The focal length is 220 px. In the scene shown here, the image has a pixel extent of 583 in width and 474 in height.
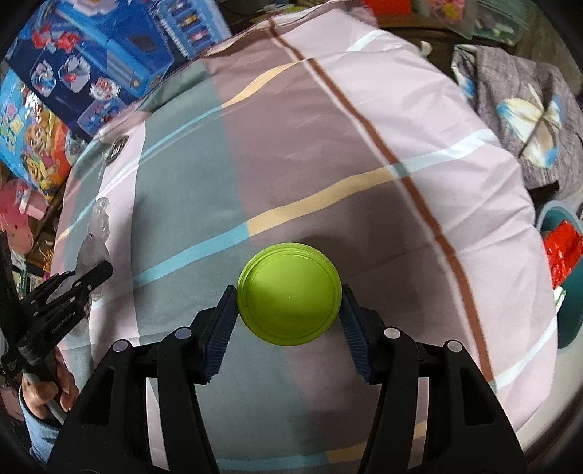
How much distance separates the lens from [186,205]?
220 millimetres

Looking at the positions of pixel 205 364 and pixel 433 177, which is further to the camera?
pixel 433 177

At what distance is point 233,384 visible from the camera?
14.5 centimetres

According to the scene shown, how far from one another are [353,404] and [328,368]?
3.5 centimetres

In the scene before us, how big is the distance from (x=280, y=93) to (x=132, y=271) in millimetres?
283

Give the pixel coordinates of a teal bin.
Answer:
(568, 310)

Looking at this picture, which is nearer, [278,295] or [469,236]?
[278,295]

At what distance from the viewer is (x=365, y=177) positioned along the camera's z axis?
0.175 metres

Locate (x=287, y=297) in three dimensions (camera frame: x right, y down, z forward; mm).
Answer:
(0, 31, 109)

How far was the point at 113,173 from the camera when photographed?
312mm

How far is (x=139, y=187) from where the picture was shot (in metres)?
0.262

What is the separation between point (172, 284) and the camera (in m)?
0.191

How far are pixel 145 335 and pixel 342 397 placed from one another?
0.194 meters

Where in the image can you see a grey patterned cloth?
(525,120)

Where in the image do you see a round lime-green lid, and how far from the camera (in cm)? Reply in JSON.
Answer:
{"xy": [290, 294], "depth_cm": 10.9}

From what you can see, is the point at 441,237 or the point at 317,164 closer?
the point at 441,237

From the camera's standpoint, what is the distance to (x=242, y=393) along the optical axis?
0.460ft

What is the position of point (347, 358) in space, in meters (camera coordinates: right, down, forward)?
(0.041, 0.084, 0.133)

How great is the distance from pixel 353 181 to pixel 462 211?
0.098 meters

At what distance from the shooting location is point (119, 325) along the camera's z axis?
192 millimetres
